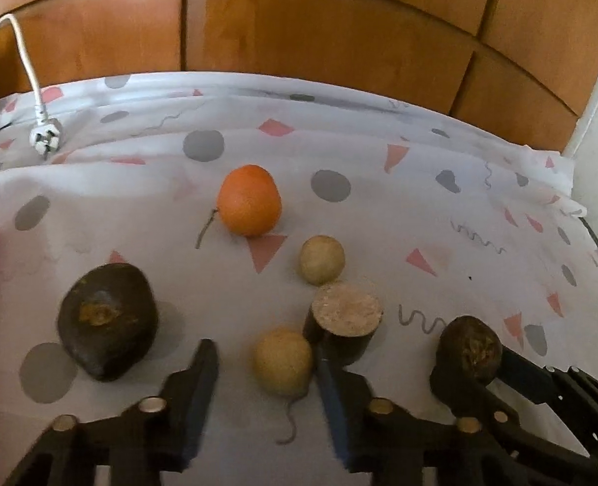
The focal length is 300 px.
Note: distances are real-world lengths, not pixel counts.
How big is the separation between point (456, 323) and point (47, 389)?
0.204 meters

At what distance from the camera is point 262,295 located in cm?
15.0

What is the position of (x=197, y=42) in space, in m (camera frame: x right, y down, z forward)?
(-0.110, -0.241, 0.284)

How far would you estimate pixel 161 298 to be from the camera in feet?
0.439

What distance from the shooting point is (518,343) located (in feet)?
0.546

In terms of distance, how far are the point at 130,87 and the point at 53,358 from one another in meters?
0.295

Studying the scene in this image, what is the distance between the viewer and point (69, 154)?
0.611ft

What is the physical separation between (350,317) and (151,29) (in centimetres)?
36.1

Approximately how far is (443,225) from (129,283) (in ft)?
0.750

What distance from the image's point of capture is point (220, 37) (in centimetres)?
28.6

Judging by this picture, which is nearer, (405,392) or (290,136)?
(405,392)

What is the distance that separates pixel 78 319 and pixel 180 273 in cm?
6.1

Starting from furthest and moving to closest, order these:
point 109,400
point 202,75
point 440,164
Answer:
1. point 202,75
2. point 440,164
3. point 109,400

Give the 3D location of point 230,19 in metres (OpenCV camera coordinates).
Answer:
(-0.069, -0.261, 0.272)

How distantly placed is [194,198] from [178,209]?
0.014 meters

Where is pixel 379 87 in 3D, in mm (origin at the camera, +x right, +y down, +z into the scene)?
(114, -213, 366)

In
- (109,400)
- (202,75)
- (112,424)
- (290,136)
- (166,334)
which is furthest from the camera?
(202,75)

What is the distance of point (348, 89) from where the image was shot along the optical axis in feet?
1.132

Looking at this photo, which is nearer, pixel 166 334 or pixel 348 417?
pixel 348 417

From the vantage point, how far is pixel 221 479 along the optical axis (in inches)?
3.33

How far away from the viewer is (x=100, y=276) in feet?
0.338

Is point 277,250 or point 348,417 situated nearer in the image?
point 348,417

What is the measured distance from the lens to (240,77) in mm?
308
